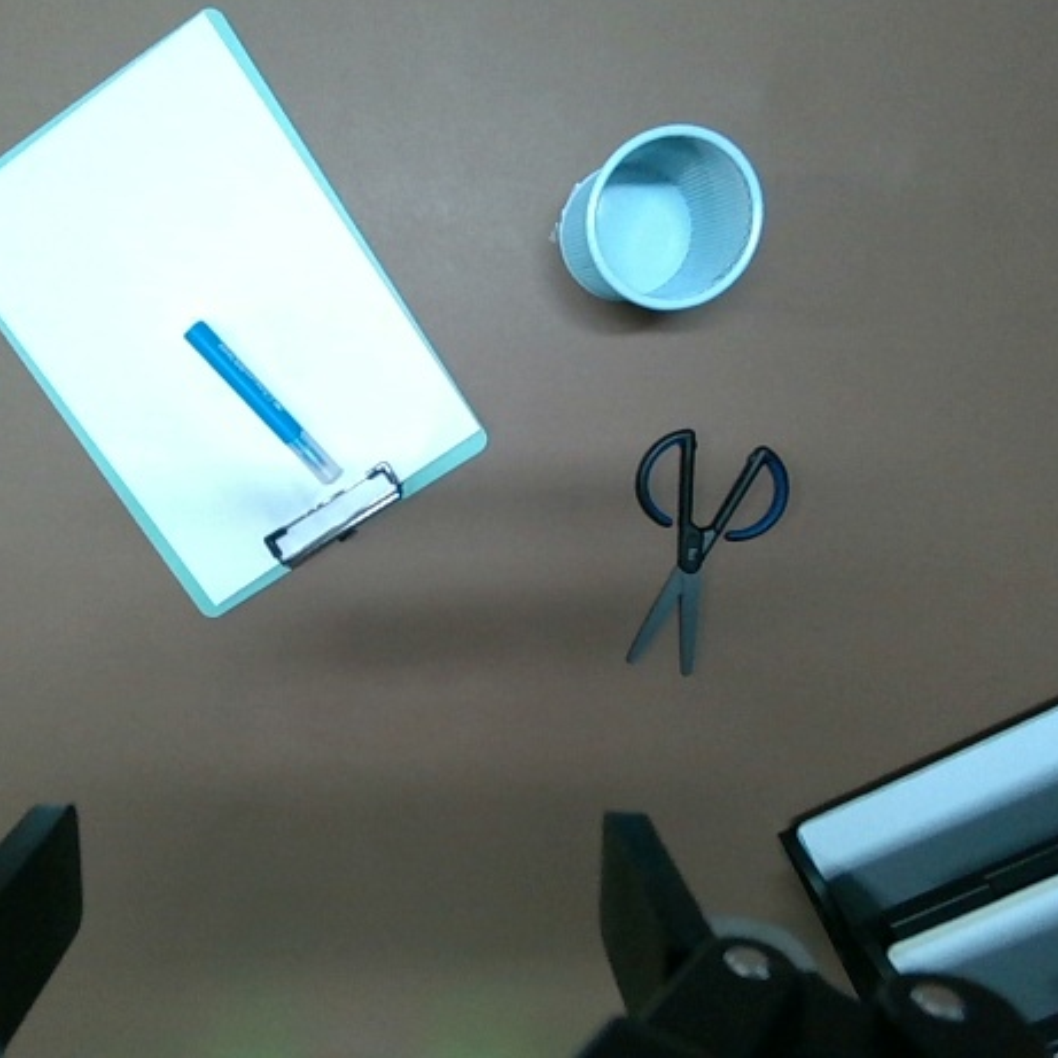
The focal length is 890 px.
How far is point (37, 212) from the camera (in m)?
0.545
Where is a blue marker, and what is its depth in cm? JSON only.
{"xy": [214, 352], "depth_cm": 54.8}
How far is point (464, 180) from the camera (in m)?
0.539
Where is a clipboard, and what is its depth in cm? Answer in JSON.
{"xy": [168, 207], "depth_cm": 54.3}
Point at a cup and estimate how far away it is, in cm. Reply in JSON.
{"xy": [659, 230], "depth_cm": 53.5}
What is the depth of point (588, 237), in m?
0.452
